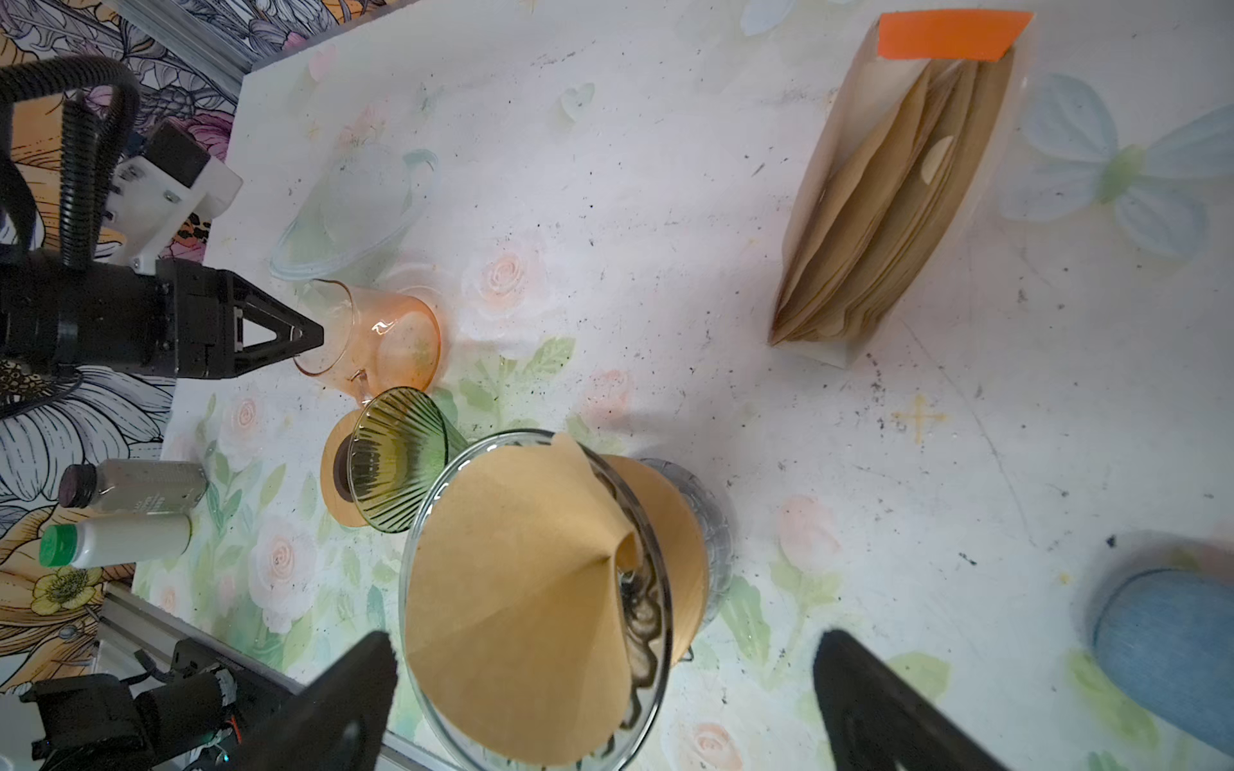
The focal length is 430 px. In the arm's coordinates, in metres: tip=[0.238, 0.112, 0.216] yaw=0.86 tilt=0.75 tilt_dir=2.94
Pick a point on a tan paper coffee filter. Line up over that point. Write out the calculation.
Tan paper coffee filter: pixel (516, 628)
Going straight down, the gripper lands at: (649, 613)
Error right in the picture ≈ -0.068 m
Error up in the picture ≈ -0.020 m
Picture right, in the arm's axes = (cos(yaw), sin(yaw)) = (cos(0.86), sin(0.86)) = (0.652, 0.758)
Picture up, in the arm's axes = (-sin(yaw), cos(yaw)) = (-0.758, 0.652)
Move = error right × picture right + error up × picture up = -0.068 × (0.652, 0.758) + (-0.020) × (-0.758, 0.652) = (-0.029, -0.065) m
Goal = tip + move = (0.238, 0.112) + (-0.029, -0.065) = (0.209, 0.047) m
Length of the move = √((-0.029)² + (-0.065)²) = 0.071 m
Already lined up (within 0.02 m)? 0.071 ≥ 0.02, so no
